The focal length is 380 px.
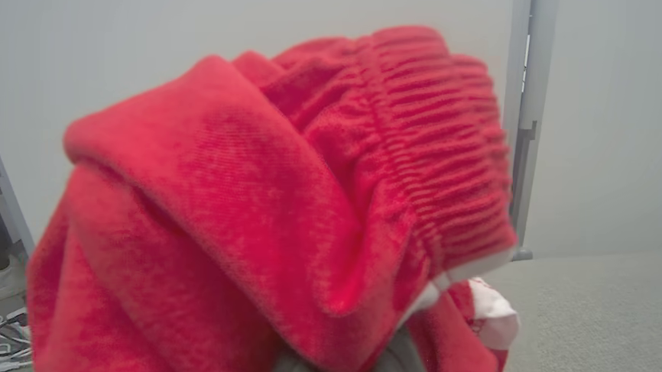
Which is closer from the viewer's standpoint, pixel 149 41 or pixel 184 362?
pixel 184 362

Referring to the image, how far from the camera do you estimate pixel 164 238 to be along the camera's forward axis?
7.3cm

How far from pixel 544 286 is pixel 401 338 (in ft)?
1.28

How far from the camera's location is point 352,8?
61.6 centimetres

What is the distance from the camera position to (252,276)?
70mm

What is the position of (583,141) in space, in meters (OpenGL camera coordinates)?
(0.462, 0.081, -0.673)

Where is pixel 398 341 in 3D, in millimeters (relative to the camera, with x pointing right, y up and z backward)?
(14, -32, -75)

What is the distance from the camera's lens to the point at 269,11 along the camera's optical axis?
2.024ft

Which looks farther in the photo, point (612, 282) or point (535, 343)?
point (612, 282)

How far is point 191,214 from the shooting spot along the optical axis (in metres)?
0.07

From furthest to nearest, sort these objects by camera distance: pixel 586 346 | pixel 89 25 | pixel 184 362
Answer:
pixel 89 25
pixel 586 346
pixel 184 362

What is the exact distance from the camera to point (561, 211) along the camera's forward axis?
713 mm

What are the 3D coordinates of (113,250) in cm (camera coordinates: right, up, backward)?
(-4.1, -1.2, -7.1)

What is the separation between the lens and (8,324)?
0.96 m

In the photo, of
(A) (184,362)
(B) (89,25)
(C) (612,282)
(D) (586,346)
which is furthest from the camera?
(B) (89,25)

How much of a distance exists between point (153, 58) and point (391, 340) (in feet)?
2.25

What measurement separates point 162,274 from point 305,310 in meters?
0.03

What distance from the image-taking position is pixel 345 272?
7.3 centimetres

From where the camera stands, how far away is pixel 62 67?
2.105ft

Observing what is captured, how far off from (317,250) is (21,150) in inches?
32.76

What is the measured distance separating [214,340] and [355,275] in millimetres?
31

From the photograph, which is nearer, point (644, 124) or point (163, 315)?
point (163, 315)

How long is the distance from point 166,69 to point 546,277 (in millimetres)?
642
